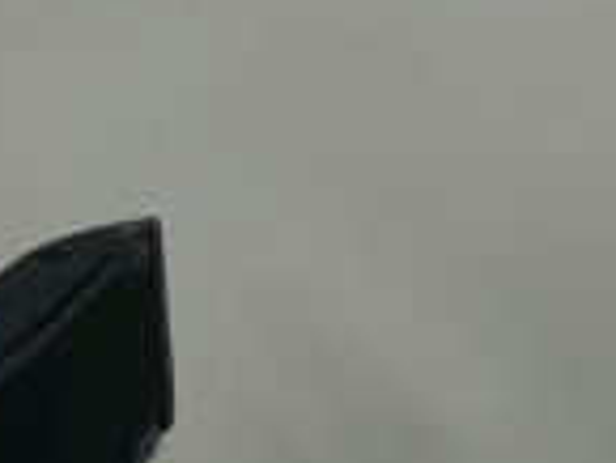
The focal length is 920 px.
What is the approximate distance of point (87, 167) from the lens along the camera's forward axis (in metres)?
0.206

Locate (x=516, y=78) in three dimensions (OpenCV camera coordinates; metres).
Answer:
(0.046, -0.034, 0.199)

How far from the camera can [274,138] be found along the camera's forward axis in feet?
0.660

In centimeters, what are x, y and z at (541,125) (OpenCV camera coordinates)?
(4.9, -2.2, 18.8)

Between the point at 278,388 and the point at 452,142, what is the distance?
63mm

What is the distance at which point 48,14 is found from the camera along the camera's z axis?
245mm

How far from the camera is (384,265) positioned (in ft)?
0.571

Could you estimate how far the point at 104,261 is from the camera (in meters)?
0.079

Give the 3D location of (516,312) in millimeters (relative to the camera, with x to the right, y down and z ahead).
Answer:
(37, 14, 162)

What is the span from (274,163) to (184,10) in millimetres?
61

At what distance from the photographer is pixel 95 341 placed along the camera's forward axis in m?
0.076

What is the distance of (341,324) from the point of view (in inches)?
6.61

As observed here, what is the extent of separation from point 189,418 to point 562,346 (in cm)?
6.4

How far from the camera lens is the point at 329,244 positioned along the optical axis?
0.180 metres

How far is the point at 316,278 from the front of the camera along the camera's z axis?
175 millimetres

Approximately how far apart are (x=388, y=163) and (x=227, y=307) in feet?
0.145
